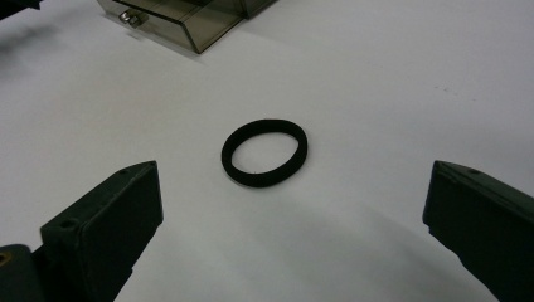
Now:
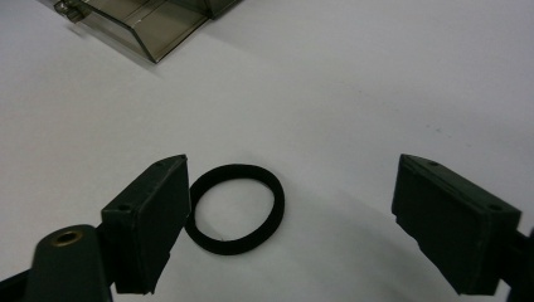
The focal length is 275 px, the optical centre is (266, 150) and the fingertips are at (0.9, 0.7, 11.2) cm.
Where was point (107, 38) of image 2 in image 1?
[159, 39]
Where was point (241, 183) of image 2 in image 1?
[271, 136]
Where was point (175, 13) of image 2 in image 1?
[214, 16]
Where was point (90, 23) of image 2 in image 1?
[146, 28]
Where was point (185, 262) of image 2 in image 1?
[222, 194]
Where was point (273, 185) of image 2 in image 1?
[297, 135]
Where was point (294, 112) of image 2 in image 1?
[317, 83]
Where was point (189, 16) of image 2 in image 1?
[227, 18]
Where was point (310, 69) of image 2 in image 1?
[332, 51]
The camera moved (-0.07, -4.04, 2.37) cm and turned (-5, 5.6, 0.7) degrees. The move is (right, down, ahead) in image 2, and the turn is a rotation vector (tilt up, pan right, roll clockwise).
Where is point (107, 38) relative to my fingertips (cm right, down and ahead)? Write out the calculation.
Same point in image 1: (159, 39)
Lens distortion: small
Without the rotation = (159, 39) rotated by (5, -5.6, -0.7) degrees = (120, 6)
Disparity in y = 6 - 38 = -32 px
Pixels from centre = 6 - 150 = -144 px
Depth = (focal length · move down - pixels from centre · move ahead) / disparity = (275 · (-4.04) - (-144) · 2.37) / (-32) = (-1111 - (-341.28)) / (-32) = -769.72 / (-32) = 24.1 cm
Right of the camera ≈ -14.1 cm
Down from the camera ≈ -9.9 cm
From the fingertips = (right, down, depth) - fingertips = (-14.1, -9.9, 24.1) - (0.9, 0.7, 11.2) = (-15.0, -10.6, 12.9) cm
Would closing now pinch that exact spot? no
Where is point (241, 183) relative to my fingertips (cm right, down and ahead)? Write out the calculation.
Same point in image 1: (271, 136)
Lens distortion: small
Without the rotation = (271, 136) rotated by (5, -5.6, -0.7) degrees = (244, 112)
Disparity in y = 112 - 183 = -71 px
Pixels from centre = 112 - 150 = -38 px
Depth = (focal length · move down - pixels from centre · move ahead) / disparity = (275 · (-4.04) - (-38) · 2.37) / (-71) = (-1111 - (-90.06)) / (-71) = -1020.94 / (-71) = 14.4 cm
Right of the camera = (x - centre x) · depth / focal length = (241 - 266) · 14.4 / 275 = -1.3 cm
Down from the camera = (y - centre y) · depth / focal length = (183 - 150) · 14.4 / 275 = 1.7 cm
From the fingertips = (right, down, depth) - fingertips = (-1.3, 1.7, 14.4) - (0.9, 0.7, 11.2) = (-2.2, 1.0, 3.2) cm
Would closing now pinch that exact spot? no
